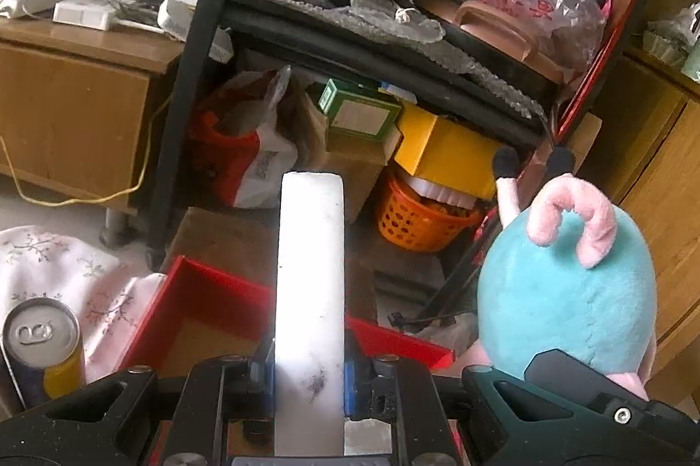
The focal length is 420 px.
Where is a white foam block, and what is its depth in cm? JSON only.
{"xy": [311, 289], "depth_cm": 11.8}
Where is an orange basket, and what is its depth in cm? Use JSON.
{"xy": [418, 216], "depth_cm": 80.1}
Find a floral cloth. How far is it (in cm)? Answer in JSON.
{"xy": [48, 268], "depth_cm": 36.7}
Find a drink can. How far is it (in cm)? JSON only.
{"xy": [44, 346], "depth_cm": 21.3}
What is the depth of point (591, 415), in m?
0.07
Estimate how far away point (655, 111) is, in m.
0.59
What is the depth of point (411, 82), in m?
0.54
